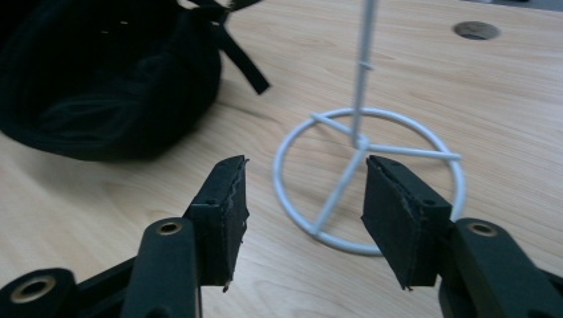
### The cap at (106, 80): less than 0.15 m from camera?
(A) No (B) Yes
A

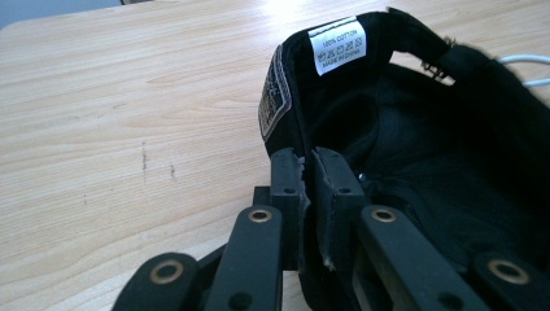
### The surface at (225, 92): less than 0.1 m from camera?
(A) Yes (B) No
B

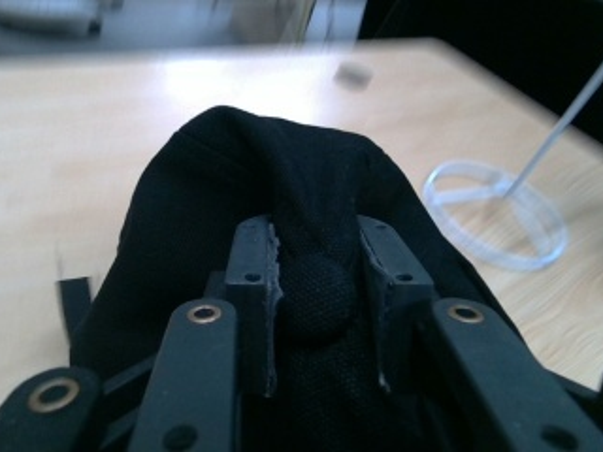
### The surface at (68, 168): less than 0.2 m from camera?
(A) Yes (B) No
B

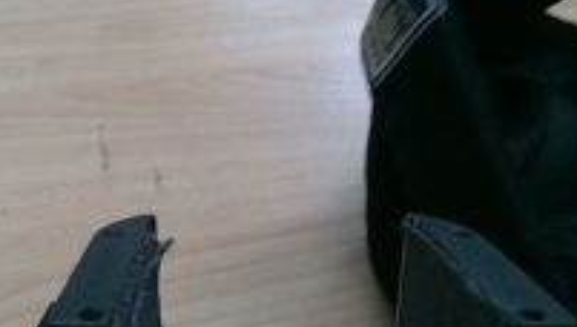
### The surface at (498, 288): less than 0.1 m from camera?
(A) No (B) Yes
B

